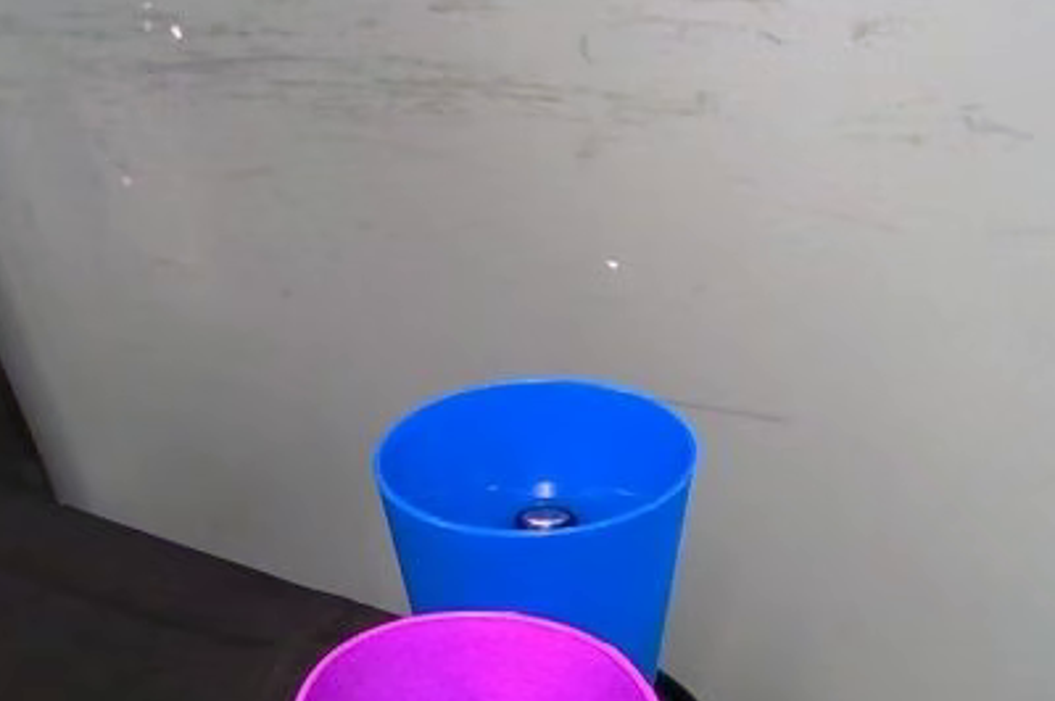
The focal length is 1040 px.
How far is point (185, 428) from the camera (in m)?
0.958
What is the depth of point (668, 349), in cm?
65.4
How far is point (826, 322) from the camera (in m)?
0.593
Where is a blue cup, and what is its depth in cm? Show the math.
Pixel: (534, 470)
Endpoints: (378, 483), (679, 540)
Apparent span = √((679 − 378)² + (540 − 483)²) = 306 px
Physical span ≈ 5.7 cm
Depth = focal length × physical span ÷ apparent span = 1040 × 5.7 ÷ 306 = 19.4 cm
